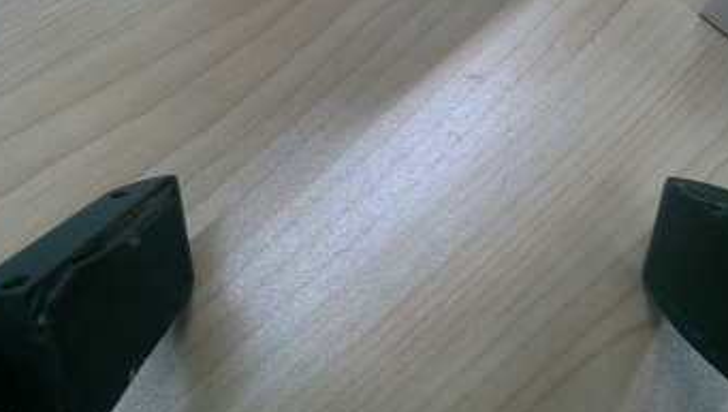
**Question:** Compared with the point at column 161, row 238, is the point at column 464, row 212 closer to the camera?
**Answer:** no

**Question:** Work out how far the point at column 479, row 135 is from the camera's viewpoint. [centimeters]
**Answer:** approximately 11.0 cm

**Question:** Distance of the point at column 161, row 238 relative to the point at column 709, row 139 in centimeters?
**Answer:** approximately 12.3 cm

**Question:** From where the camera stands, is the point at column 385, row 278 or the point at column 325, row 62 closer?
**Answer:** the point at column 385, row 278

